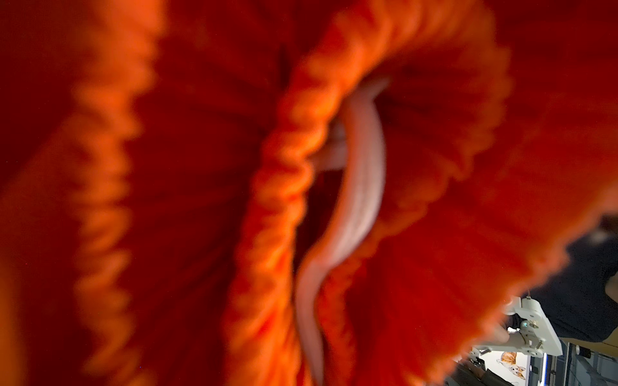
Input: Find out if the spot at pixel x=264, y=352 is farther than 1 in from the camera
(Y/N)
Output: Y
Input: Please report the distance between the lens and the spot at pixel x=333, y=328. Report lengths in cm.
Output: 6.2
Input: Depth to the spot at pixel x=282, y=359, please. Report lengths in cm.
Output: 5.6
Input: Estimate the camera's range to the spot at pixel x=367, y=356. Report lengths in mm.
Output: 62
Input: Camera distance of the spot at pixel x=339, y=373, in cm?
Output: 6.0
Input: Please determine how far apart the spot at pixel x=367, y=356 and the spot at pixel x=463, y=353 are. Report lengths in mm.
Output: 24
